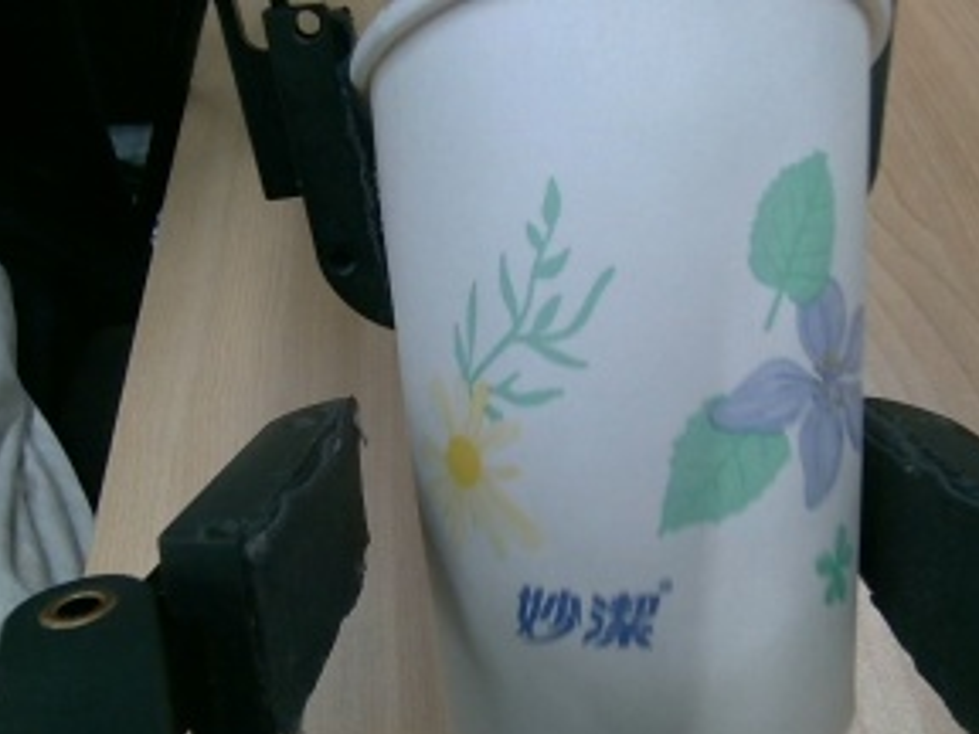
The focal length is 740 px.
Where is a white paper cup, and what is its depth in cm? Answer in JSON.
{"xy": [620, 141], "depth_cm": 6.5}
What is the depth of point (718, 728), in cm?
8.8
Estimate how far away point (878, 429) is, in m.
0.088
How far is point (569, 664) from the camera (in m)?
0.089
